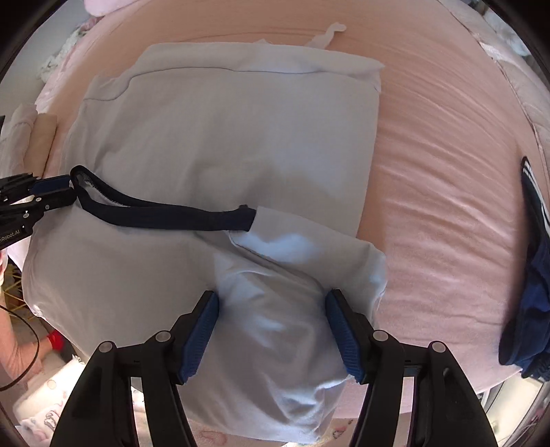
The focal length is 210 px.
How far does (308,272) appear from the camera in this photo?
0.108 m

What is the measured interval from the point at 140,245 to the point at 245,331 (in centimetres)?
8.5

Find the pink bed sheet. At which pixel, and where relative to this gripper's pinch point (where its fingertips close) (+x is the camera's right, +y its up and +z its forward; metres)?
[447,172], offset (0.139, 0.092, -0.004)

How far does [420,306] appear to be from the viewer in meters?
0.118

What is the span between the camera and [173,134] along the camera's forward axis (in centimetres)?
12.4

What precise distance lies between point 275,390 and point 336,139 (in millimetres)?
153

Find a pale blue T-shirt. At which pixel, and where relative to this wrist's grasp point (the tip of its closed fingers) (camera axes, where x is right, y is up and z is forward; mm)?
[223,131], offset (-35, 107, -7)

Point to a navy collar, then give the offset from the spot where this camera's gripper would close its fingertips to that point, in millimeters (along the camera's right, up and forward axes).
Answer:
(165, 213), offset (-66, 52, -17)

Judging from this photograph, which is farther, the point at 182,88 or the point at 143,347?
the point at 182,88

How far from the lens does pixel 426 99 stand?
0.133m

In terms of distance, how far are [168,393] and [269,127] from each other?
0.141 metres

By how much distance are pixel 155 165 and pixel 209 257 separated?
7.8cm

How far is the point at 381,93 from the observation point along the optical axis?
0.443 ft

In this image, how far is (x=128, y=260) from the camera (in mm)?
116

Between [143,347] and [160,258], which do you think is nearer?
[143,347]

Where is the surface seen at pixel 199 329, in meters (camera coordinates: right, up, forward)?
(-0.033, -0.038, 0.080)

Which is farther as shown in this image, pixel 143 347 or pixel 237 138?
pixel 237 138

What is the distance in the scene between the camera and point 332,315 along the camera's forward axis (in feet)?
0.322

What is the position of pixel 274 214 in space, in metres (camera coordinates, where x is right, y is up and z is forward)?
(-0.001, 0.013, 0.106)

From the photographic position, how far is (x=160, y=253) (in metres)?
0.115
